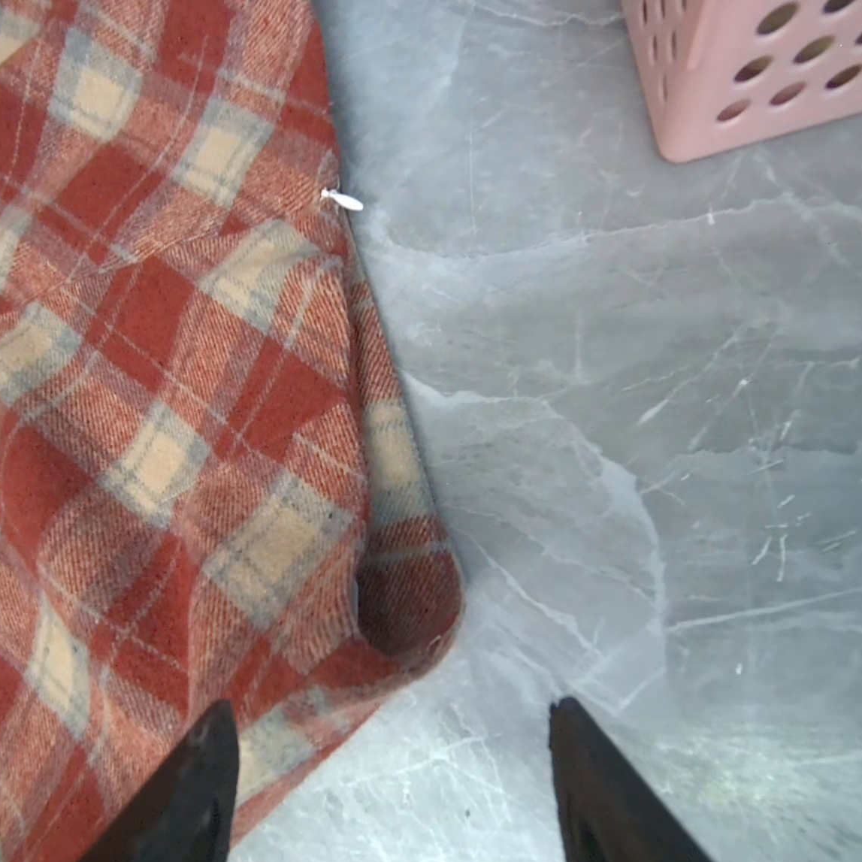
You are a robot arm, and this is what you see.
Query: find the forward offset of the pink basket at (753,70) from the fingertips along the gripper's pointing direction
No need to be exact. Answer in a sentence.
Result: The remaining forward travel before the fingers are even with the pink basket is 11 cm.
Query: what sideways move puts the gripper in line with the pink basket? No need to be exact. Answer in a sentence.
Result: The left/right displacement of the pink basket relative to the tool tip is 11 cm right.
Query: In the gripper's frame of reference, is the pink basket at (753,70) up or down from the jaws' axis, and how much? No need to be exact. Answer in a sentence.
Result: For the arm to point straight at the pink basket at (753,70), its up/down shift in the gripper's frame is 11 cm up.
